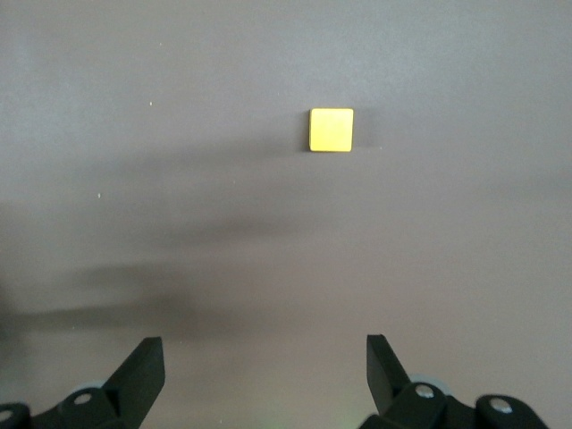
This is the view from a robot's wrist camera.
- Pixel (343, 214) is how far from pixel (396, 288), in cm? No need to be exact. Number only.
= 15
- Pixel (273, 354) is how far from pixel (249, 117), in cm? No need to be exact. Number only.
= 38
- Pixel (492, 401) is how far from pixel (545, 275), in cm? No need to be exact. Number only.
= 53
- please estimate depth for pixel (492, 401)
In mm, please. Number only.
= 98
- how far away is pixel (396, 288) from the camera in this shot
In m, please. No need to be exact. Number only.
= 0.53
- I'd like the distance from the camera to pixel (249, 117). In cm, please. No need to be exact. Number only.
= 46
